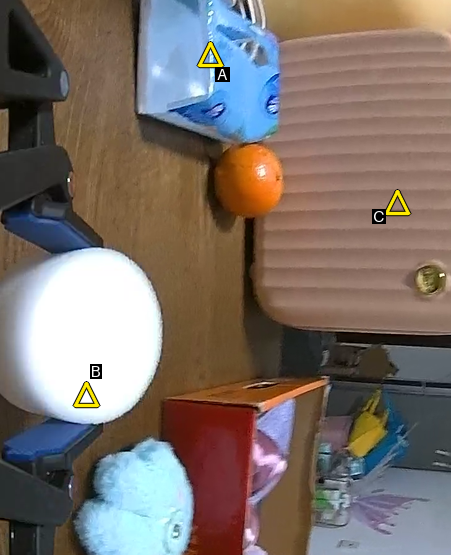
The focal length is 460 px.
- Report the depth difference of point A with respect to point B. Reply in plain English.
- Compared with point B, point A is farther from the lens by 137 mm.
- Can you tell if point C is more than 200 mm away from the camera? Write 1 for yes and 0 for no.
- 1
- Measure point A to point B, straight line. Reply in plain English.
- distance from point A to point B is roughly 221 mm
